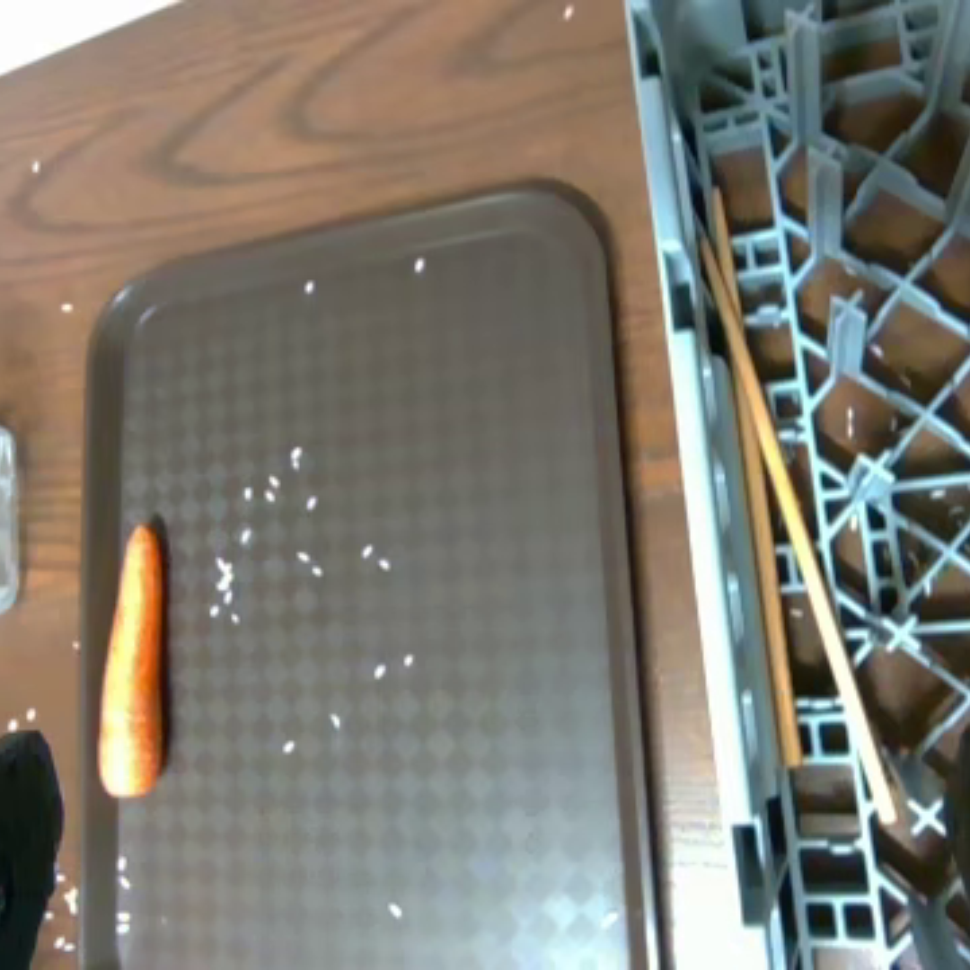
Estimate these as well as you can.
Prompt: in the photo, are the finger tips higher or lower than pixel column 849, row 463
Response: lower

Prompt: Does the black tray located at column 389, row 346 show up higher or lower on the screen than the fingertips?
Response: higher

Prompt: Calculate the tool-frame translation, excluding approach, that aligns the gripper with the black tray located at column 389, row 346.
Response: 6.0 cm to the left, 5.1 cm down

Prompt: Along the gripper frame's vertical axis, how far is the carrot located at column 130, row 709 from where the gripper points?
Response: 21.9 cm down

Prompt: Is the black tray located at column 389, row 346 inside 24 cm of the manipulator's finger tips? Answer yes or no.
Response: no

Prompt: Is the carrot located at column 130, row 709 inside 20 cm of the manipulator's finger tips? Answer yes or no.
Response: no

